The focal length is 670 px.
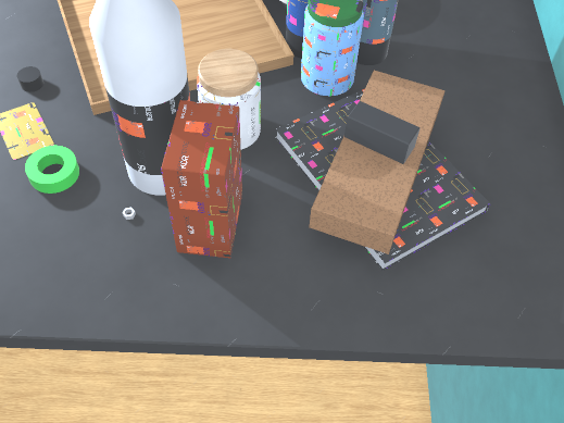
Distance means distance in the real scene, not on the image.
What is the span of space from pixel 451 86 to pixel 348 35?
196 mm

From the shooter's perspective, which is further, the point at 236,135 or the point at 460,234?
the point at 460,234

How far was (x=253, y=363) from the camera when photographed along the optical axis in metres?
1.695

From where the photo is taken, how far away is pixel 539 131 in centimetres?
89.8

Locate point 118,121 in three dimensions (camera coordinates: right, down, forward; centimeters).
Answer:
(-17.8, -9.8, 72.9)

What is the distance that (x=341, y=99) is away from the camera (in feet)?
2.943

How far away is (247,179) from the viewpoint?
0.837 metres

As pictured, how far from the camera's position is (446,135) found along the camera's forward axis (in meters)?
0.889

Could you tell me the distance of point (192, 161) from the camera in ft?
2.138

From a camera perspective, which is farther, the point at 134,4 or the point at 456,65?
the point at 456,65

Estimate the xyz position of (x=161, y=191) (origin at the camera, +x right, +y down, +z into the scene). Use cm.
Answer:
(-14.7, -2.4, 81.5)

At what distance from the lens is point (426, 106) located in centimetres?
83.9

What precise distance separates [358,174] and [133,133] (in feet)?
0.847

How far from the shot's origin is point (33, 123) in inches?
34.64

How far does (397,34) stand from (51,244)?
22.92 inches

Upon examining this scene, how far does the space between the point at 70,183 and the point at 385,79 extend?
1.374ft
